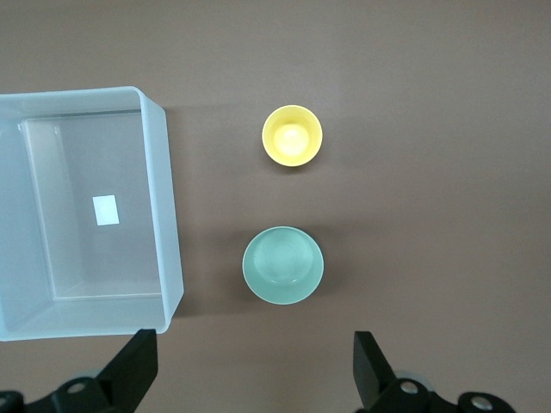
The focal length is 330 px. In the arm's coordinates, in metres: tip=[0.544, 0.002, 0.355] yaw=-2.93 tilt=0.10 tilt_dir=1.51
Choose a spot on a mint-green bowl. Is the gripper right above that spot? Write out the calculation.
Mint-green bowl: at (281, 258)
Where the gripper would land: (277, 207)
Error right in the picture: about 0.004 m
Error up in the picture: about -0.084 m
Picture right, in the arm's axes = (cos(yaw), sin(yaw)) = (cos(-2.93), sin(-2.93)) = (-0.978, -0.210)
Picture up, in the arm's axes = (-sin(yaw), cos(yaw)) = (0.210, -0.978)
Move = error right * picture right + error up * picture up = 0.004 * (-0.978, -0.210) + (-0.084) * (0.210, -0.978) = (-0.022, 0.081) m
Goal = tip + move = (0.544, 0.002) + (-0.022, 0.081) = (0.522, 0.083) m
Distance to move = sqrt((-0.022)^2 + 0.081^2) = 0.084 m
Lined up (within 0.02 m)? 0.084 >= 0.02, so no
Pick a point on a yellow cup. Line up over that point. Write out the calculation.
Yellow cup: at (291, 131)
Where the gripper would land: (277, 207)
Error right in the picture: about 0.023 m
Error up in the picture: about 0.116 m
Picture right, in the arm's axes = (cos(yaw), sin(yaw)) = (cos(-2.93), sin(-2.93)) = (-0.978, -0.210)
Picture up, in the arm's axes = (-sin(yaw), cos(yaw)) = (0.210, -0.978)
Move = error right * picture right + error up * picture up = 0.023 * (-0.978, -0.210) + 0.116 * (0.210, -0.978) = (0.002, -0.118) m
Goal = tip + move = (0.544, 0.002) + (0.002, -0.118) = (0.546, -0.116) m
Distance to move = sqrt(0.002^2 + (-0.118)^2) = 0.118 m
Lined up before the move (within 0.02 m)? 0.118 >= 0.02, so no
